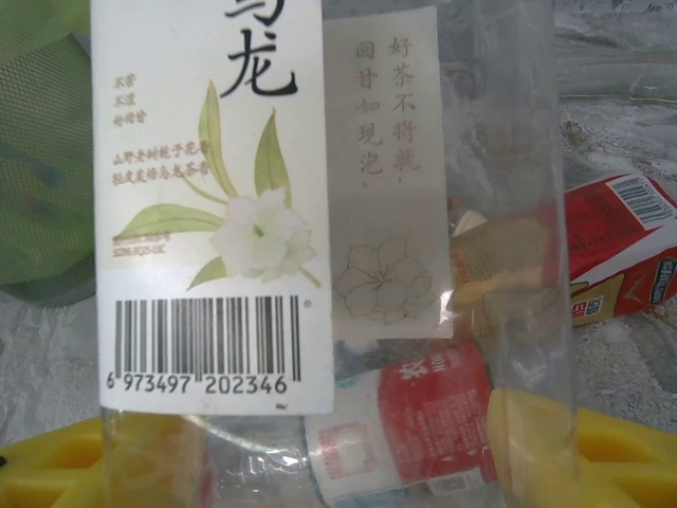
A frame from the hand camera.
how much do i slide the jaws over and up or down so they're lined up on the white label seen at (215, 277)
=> Left by 1.7 cm and up by 4.7 cm.
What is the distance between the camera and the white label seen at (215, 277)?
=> 5.2 cm.
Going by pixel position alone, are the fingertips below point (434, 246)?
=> Yes.
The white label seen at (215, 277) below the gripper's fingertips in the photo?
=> No.
